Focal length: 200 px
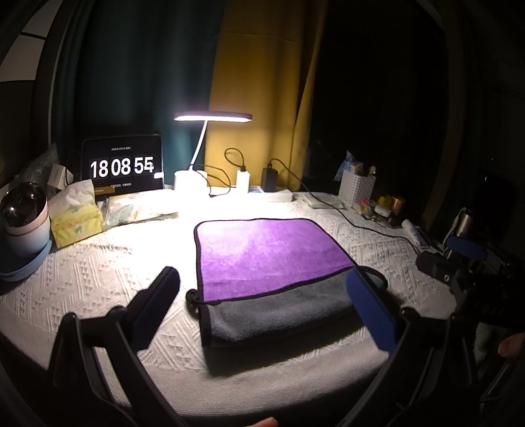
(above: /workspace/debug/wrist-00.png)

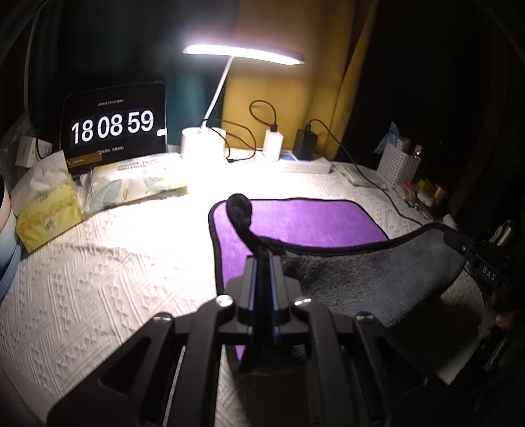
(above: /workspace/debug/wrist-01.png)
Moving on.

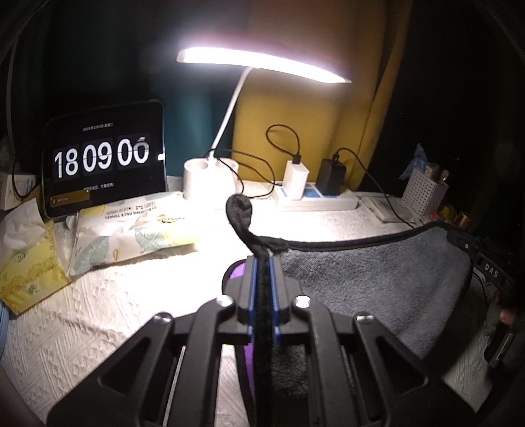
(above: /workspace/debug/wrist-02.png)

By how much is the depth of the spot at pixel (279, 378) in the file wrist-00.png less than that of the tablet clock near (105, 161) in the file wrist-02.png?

0.089 m

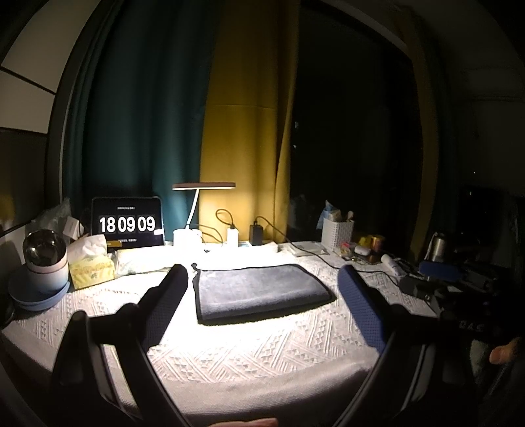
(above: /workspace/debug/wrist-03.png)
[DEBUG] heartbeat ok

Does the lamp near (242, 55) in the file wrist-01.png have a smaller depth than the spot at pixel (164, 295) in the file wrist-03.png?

nope

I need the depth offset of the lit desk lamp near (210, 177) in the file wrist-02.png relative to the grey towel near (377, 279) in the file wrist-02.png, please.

0.181 m

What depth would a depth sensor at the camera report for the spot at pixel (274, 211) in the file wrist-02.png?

0.359 m

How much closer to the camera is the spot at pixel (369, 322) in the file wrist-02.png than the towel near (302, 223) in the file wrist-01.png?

0.247 m

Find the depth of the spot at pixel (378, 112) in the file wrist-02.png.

0.328 m

